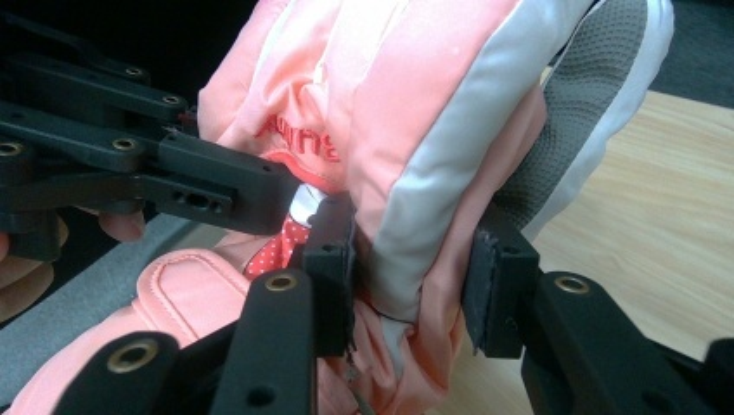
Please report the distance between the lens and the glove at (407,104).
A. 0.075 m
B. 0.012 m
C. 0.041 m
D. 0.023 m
A.

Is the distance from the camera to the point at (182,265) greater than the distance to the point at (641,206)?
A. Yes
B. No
B.

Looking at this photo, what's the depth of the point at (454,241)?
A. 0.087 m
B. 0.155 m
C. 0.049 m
A.

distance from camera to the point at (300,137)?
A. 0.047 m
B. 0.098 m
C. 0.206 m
B.

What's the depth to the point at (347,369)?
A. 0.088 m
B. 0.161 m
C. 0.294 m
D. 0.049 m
A.

